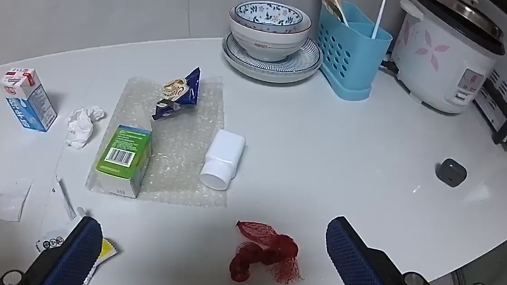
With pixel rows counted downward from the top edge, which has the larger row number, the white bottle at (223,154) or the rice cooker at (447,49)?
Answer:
the white bottle
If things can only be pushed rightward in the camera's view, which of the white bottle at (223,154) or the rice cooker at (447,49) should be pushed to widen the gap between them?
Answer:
the rice cooker
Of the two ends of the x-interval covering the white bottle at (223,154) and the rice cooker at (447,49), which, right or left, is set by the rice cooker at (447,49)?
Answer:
right
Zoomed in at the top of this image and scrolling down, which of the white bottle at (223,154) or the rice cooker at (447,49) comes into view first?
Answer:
the rice cooker
